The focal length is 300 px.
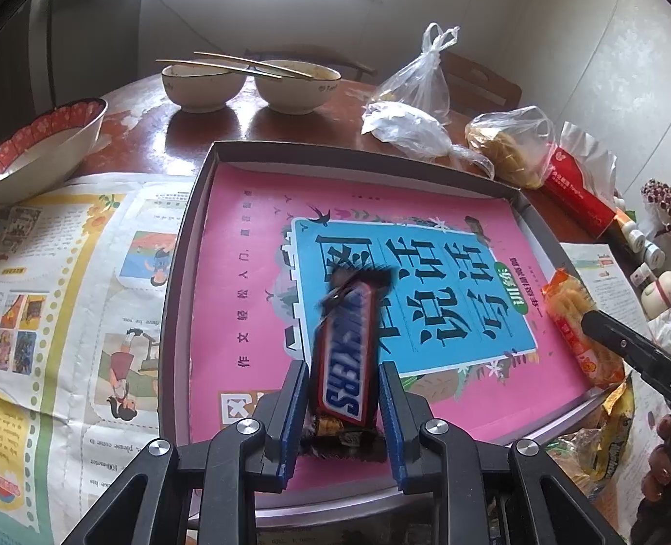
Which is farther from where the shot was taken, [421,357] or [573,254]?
[573,254]

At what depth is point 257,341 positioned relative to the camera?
0.145 m

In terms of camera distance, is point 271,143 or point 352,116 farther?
point 352,116

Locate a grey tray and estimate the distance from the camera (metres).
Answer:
(184, 261), 0.141 metres

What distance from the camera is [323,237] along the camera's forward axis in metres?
0.202

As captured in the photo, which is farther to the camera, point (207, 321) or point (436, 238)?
point (436, 238)

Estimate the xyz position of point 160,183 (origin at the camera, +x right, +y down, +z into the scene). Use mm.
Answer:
(-149, -78, 218)

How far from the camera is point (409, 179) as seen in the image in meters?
0.258

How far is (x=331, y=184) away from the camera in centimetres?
23.9

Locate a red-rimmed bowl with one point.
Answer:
[36,154]

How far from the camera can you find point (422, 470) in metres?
0.062

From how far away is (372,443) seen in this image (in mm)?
104

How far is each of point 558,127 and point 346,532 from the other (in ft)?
4.360

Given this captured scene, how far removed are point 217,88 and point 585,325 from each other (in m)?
0.437

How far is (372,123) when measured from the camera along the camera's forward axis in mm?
324

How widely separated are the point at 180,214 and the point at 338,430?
185 mm

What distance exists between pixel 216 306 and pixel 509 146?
0.445 m

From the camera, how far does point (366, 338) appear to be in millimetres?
116

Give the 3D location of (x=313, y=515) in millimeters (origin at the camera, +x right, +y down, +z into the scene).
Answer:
(-9, 83, 78)
